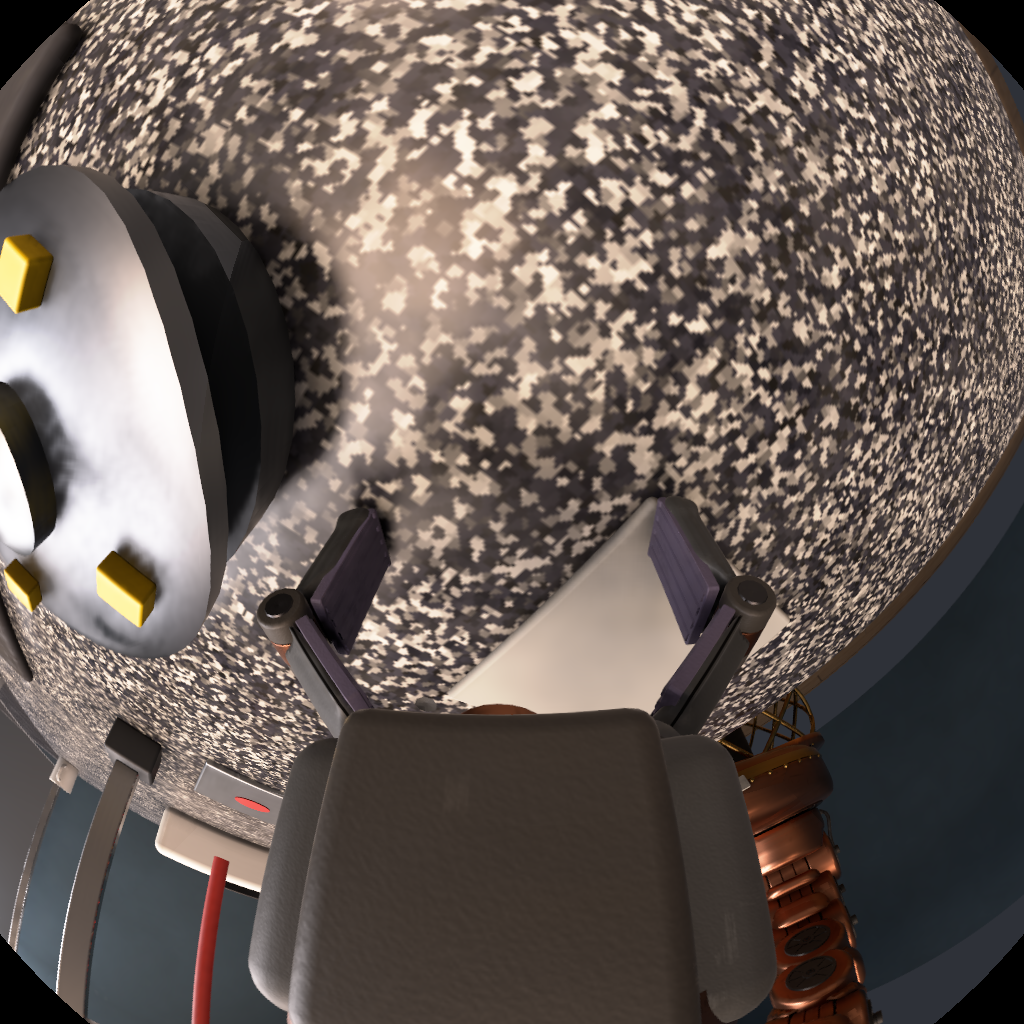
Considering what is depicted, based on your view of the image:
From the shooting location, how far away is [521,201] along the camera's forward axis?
3.47 inches

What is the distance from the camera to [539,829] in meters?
0.025

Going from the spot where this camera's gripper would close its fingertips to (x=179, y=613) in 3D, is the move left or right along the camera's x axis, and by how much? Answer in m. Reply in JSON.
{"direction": "left", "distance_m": 0.087}

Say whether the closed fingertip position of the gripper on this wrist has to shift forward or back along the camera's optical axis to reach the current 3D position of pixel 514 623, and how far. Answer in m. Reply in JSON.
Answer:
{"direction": "forward", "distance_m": 0.032}

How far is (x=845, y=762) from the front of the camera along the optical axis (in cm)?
234.2

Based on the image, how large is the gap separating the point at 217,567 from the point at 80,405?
51mm

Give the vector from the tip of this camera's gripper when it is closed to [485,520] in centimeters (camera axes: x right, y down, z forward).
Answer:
(-1.0, -0.3, 0.4)

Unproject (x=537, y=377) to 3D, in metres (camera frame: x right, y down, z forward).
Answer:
(0.008, -0.041, 0.116)

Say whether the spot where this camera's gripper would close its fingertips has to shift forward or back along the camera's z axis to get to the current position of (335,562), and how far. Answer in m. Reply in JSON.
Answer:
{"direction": "back", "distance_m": 0.030}

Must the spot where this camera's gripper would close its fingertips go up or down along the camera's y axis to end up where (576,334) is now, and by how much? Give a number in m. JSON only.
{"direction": "up", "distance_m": 0.059}

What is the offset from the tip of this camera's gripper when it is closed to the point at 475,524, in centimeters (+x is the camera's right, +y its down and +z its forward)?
(-1.4, -0.2, 0.5)

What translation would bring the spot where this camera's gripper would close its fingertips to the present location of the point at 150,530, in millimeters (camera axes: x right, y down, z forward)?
(-79, -2, -75)

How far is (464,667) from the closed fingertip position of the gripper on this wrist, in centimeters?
8.6

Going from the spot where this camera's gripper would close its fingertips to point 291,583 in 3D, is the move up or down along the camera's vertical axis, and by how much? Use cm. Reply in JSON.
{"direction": "down", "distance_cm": 2.4}

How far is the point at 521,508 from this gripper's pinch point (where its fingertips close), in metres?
0.008

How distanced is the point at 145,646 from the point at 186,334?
97 mm

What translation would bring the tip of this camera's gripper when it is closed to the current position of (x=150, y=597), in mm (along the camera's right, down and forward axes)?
(-87, 14, -70)

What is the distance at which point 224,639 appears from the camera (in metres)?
0.166

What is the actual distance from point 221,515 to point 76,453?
0.042 m

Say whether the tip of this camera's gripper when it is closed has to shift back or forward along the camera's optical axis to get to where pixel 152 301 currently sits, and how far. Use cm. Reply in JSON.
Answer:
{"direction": "back", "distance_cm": 9.3}
